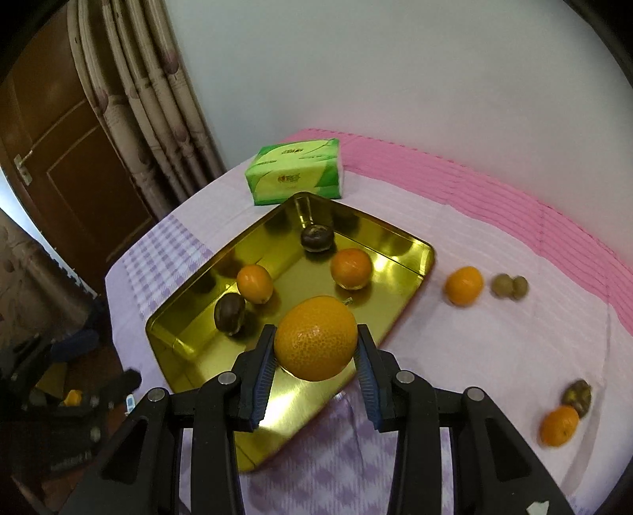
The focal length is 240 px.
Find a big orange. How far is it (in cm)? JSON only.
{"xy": [315, 339], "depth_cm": 9.6}
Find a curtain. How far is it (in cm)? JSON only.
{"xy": [150, 99], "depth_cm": 65.5}
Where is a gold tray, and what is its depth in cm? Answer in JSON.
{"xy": [400, 238], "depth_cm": 21.6}
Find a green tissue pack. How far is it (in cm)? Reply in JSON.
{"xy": [295, 176], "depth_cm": 31.2}
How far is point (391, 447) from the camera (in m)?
0.141
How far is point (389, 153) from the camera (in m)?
0.405
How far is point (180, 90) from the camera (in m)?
0.722
